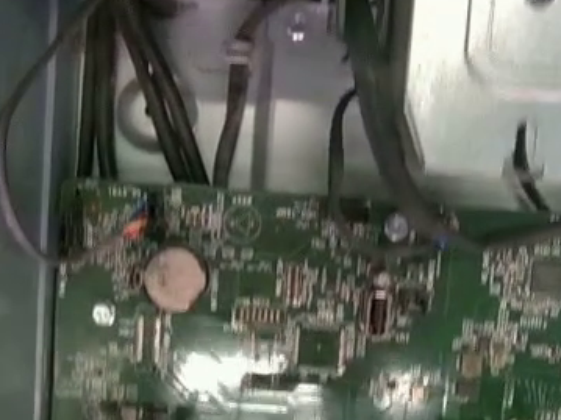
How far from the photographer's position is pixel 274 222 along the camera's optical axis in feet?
0.677

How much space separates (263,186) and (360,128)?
0.040 metres

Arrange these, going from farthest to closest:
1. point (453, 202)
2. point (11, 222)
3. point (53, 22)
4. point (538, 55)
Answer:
point (453, 202)
point (53, 22)
point (11, 222)
point (538, 55)

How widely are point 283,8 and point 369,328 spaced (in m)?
0.110

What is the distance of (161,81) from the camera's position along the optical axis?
0.212 m

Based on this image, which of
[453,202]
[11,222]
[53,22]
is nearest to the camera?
[11,222]

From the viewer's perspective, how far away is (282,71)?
0.712ft

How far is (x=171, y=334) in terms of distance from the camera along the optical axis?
0.684 ft

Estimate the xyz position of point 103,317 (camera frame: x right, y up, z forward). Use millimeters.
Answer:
(-59, -36, 207)

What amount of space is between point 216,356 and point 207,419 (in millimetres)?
22

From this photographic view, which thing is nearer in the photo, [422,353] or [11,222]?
[11,222]

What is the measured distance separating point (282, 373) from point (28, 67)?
125 millimetres

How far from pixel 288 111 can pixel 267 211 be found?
3.7 cm

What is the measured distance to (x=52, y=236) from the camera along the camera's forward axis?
0.657 ft

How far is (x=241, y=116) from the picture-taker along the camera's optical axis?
0.218 metres

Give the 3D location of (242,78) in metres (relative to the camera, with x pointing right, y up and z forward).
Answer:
(-0.013, 0.046, 0.217)

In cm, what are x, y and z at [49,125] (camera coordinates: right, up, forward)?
(-7.4, 2.7, 19.8)

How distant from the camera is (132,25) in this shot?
0.684 ft

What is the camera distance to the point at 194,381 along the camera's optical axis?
0.210m

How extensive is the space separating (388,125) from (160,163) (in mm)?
111

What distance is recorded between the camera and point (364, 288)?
0.681 ft

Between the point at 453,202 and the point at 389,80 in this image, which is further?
the point at 453,202
